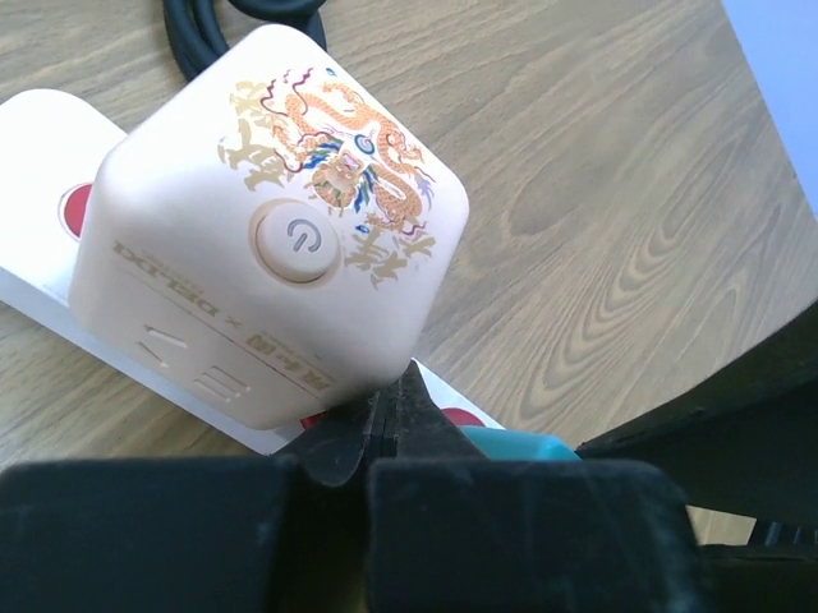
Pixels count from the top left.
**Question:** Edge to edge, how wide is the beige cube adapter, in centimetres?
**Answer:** 5.6

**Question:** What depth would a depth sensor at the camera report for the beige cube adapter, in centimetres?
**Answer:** 7.6

